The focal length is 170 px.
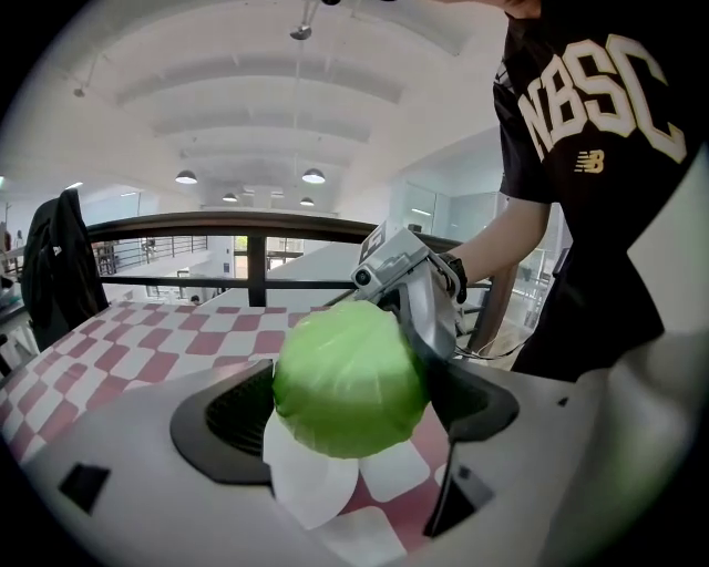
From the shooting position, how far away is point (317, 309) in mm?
509

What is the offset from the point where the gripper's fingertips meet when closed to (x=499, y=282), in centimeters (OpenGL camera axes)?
(109.5, 5.5, -92.2)

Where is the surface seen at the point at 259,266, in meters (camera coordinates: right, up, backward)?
(-0.304, 0.055, -0.505)

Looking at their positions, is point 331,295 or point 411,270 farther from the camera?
point 331,295

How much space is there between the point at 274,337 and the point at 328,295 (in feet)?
0.97

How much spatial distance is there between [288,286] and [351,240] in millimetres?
268

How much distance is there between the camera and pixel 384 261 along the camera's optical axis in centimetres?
16.5

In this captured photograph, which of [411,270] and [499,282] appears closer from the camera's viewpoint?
[411,270]

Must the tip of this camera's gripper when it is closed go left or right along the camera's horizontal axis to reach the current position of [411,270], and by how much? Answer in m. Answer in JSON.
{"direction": "right", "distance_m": 0.045}

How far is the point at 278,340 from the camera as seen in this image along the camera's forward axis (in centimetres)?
33.3

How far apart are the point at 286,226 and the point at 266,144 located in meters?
5.27

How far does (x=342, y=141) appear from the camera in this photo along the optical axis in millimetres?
3521

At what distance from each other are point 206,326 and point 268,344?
0.594 ft

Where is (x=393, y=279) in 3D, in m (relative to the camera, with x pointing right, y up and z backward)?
(0.039, 0.003, -0.156)

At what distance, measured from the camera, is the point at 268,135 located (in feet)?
10.41

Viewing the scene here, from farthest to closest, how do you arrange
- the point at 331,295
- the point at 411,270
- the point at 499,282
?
the point at 499,282, the point at 331,295, the point at 411,270

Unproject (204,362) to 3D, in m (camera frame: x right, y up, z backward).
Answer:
(-0.266, -0.143, -0.224)

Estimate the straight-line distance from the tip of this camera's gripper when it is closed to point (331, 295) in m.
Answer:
0.52

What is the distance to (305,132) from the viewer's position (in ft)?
10.38

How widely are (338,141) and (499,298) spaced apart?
15.618ft

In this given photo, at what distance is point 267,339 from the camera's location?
1.078 ft

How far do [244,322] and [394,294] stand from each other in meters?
0.39

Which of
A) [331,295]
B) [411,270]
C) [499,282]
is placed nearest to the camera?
[411,270]

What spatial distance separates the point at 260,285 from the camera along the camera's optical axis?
0.52 m

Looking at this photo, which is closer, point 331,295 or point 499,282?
point 331,295

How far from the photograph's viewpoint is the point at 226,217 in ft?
1.37
